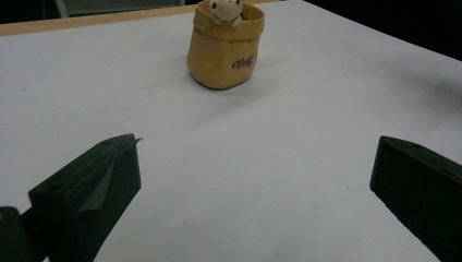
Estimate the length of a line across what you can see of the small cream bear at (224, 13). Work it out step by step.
True size ≈ 2.6 cm
Edges: (213, 13), (241, 13)
Size in the image = 241 − 213 = 28 px
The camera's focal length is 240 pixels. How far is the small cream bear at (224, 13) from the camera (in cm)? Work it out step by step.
Depth = focal length × true size / size in the image = 240 × 2.6 / 28 = 22.3 cm
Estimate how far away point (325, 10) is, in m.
0.591
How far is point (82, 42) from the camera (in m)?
0.318
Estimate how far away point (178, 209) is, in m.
0.166
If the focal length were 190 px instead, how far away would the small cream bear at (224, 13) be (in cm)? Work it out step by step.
Depth = focal length × true size / size in the image = 190 × 2.6 / 28 = 17.6 cm
